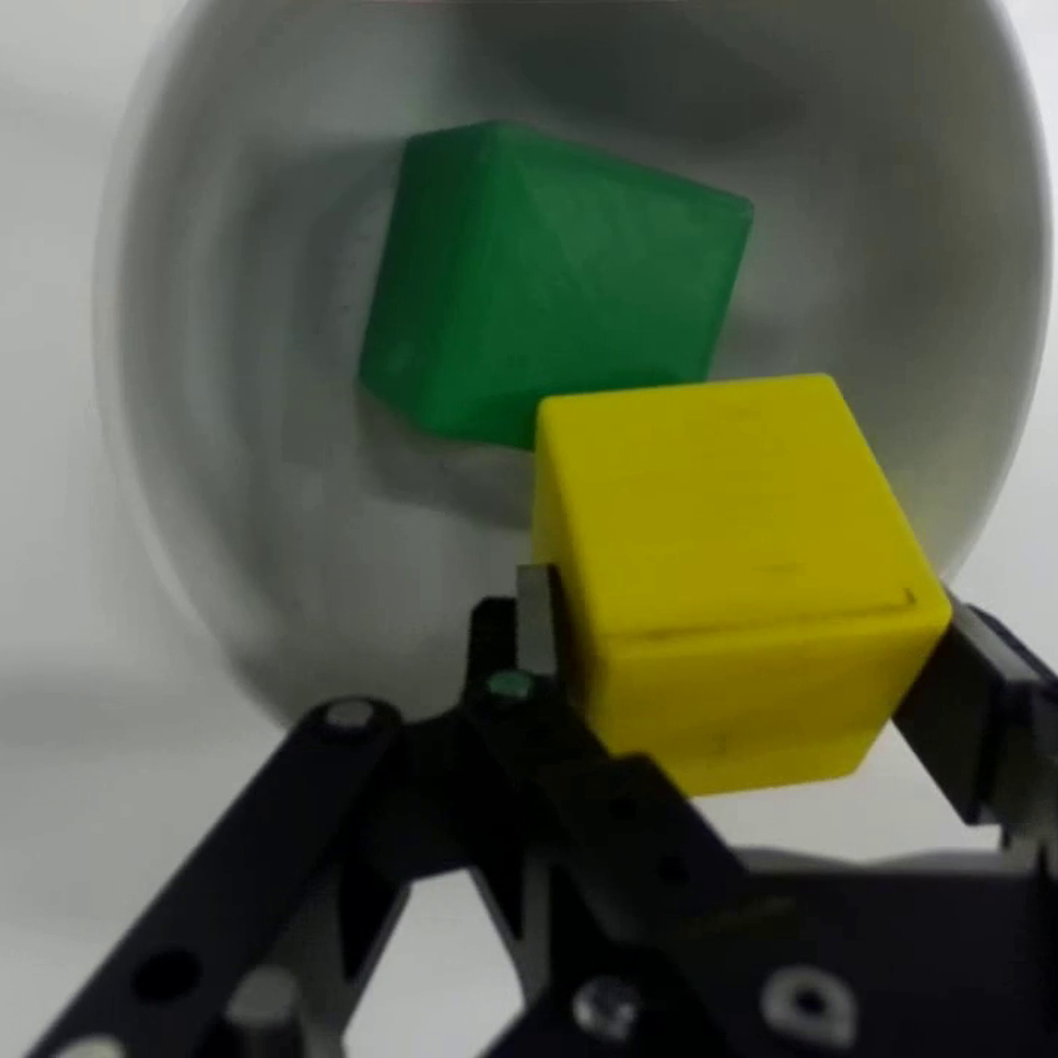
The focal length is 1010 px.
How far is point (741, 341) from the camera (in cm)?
22.1
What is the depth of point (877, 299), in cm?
19.7
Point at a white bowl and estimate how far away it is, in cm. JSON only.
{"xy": [229, 516], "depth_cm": 17.4}
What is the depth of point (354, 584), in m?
0.22
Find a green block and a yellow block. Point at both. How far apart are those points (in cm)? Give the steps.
Green block: pixel (567, 287), depth ~ 16.4 cm
Yellow block: pixel (729, 501), depth ~ 15.2 cm
Difference in the image plane ~ 4.3 cm
Depth difference = 16.4 - 15.2 = 1.2 cm
Straight-line distance = sqrt(difference in the image plane**2 + depth difference**2) = sqrt(4.3**2 + 1.2**2) = 4.5 cm
